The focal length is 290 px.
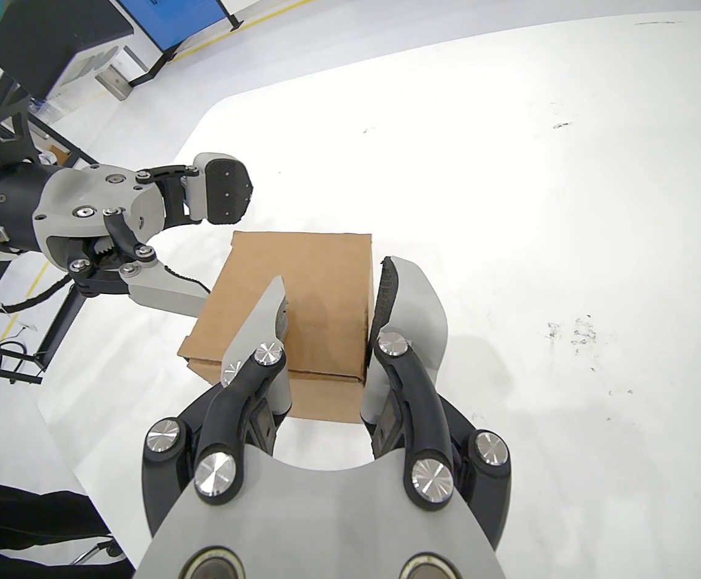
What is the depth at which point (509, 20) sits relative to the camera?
4.161 feet

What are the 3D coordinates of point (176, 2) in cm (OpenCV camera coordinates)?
(-164.8, -272.7, 243.4)

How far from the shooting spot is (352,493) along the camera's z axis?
5.8 cm

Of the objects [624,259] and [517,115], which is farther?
[517,115]

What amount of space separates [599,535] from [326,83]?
502 mm

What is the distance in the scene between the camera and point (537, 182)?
0.720 ft

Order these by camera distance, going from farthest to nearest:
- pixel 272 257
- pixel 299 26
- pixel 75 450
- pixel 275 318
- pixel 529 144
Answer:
pixel 299 26, pixel 75 450, pixel 529 144, pixel 272 257, pixel 275 318

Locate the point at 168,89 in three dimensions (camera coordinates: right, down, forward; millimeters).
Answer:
(-1809, -1951, 2626)

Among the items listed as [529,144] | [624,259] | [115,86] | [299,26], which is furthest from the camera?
[115,86]

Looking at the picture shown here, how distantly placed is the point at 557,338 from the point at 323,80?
1.394ft

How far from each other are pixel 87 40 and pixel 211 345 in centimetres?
14.9

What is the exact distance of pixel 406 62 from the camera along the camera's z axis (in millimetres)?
340

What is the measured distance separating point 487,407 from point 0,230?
0.301 meters

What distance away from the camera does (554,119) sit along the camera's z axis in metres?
0.234

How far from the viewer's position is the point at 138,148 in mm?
2227

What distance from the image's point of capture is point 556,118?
0.766ft

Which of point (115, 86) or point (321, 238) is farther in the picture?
point (115, 86)

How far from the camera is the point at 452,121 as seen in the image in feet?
0.902

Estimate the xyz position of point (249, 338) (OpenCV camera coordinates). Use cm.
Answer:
(-3.5, 1.7, 9.3)

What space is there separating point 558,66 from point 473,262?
20.9 centimetres

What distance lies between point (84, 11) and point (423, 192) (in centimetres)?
23.6

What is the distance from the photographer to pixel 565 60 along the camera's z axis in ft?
0.826

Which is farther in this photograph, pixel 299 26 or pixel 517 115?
pixel 299 26
